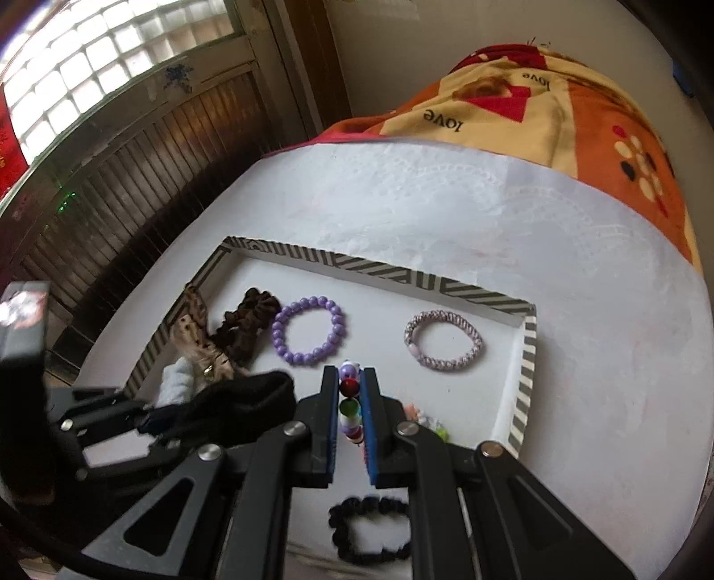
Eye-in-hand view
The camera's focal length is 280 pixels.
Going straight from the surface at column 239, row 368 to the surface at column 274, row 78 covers 0.626 m.
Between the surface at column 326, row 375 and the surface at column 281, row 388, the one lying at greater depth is the surface at column 281, row 388.
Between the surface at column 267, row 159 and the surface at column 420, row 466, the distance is 0.503 m.
